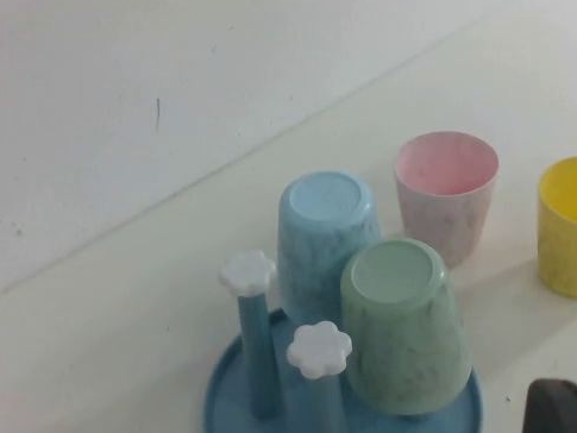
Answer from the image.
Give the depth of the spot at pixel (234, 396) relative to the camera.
0.506 meters.

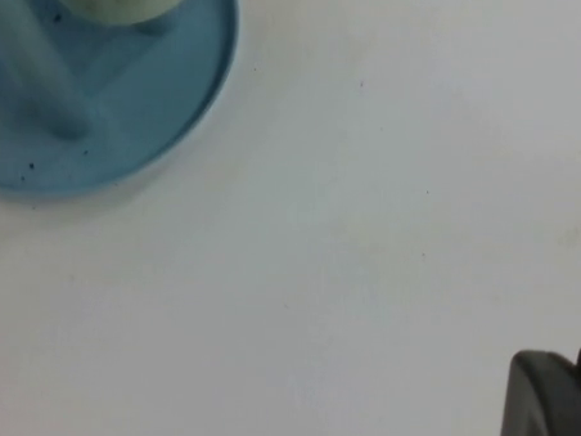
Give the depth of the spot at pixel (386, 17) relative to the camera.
0.410 meters.

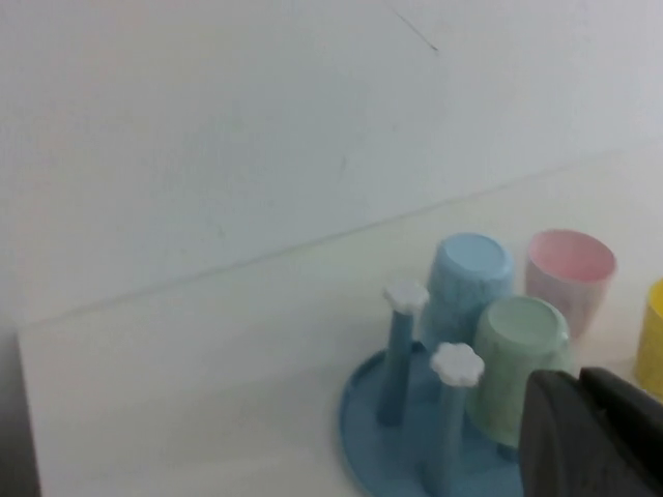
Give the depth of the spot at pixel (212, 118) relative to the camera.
0.590 meters.

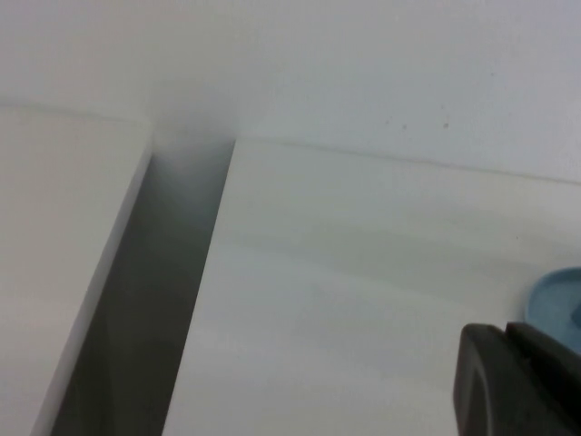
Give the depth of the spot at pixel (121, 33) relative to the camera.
0.527 meters.

